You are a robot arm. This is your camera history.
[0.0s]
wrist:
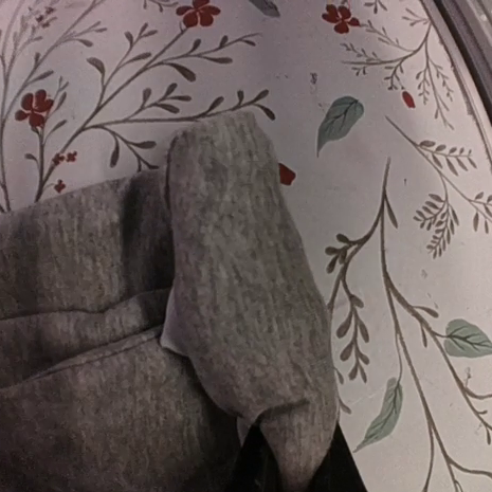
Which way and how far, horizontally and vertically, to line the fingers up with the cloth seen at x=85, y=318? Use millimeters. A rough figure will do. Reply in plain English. Move the gripper 56 mm left and 35 mm up.
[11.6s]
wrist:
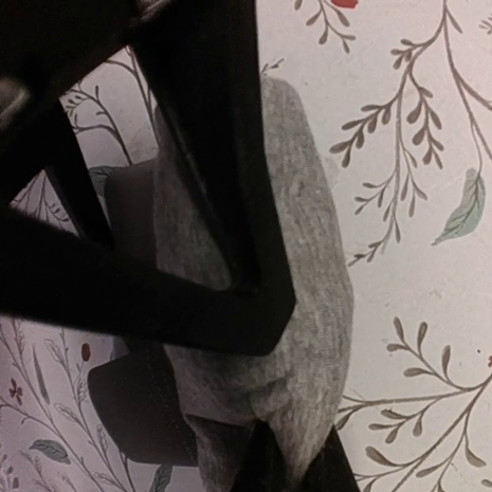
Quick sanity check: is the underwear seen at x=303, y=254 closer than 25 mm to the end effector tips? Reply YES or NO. NO
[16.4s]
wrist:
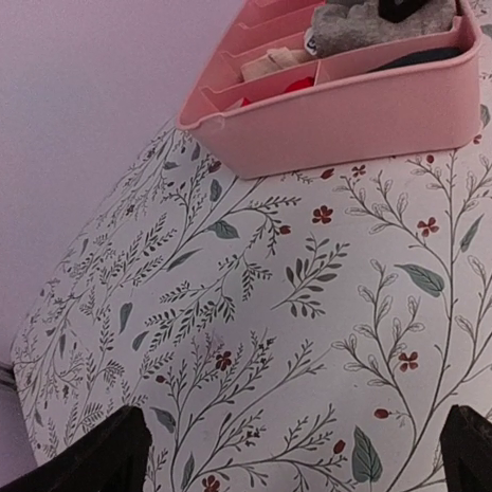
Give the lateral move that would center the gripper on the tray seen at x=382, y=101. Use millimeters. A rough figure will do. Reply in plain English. Around 54 mm right.
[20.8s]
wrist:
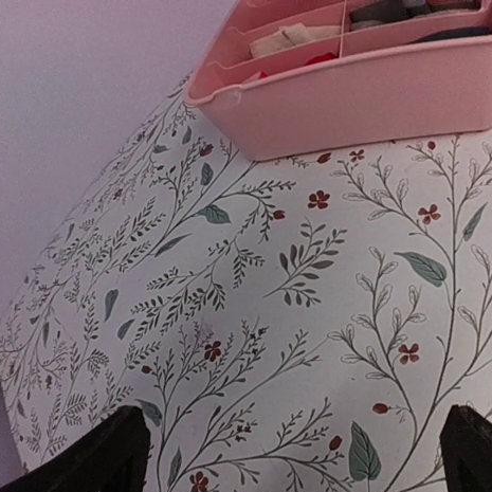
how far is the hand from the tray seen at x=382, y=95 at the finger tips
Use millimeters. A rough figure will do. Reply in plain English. Something like 193 mm.
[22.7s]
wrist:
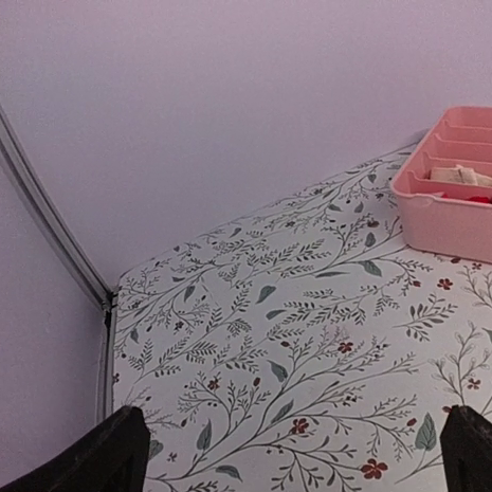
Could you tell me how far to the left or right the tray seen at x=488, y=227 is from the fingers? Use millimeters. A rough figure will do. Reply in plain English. Close to 195 mm right.
